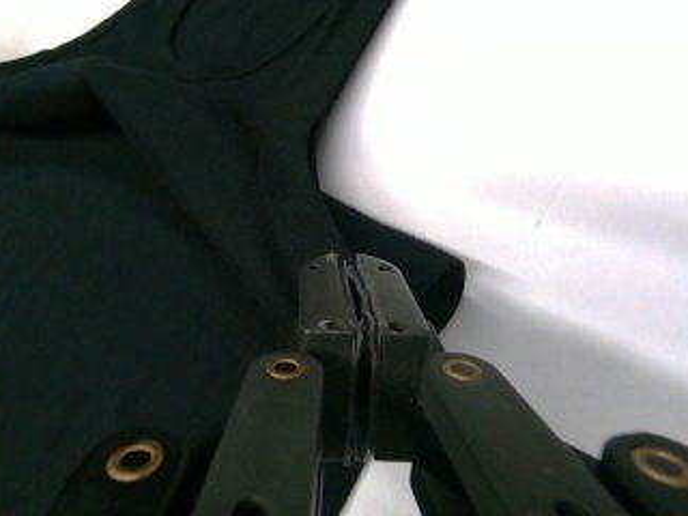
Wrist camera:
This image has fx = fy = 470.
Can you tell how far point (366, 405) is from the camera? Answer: Approximately 8.1 centimeters
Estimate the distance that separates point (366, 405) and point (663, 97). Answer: Approximately 14.5 centimeters
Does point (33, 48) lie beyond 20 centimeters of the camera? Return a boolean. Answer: True
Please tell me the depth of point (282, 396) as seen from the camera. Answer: Approximately 6.5 centimeters
